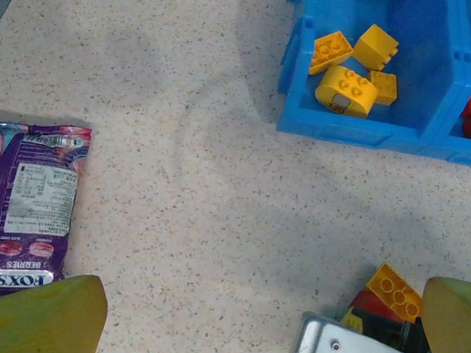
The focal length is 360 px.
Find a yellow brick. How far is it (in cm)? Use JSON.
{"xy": [385, 81], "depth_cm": 41.2}
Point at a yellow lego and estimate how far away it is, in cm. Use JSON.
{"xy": [375, 47], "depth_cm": 41.1}
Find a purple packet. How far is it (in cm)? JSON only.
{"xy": [23, 170], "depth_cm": 30.2}
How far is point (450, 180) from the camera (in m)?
0.410
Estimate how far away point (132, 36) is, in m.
0.403
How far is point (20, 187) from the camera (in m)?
0.297
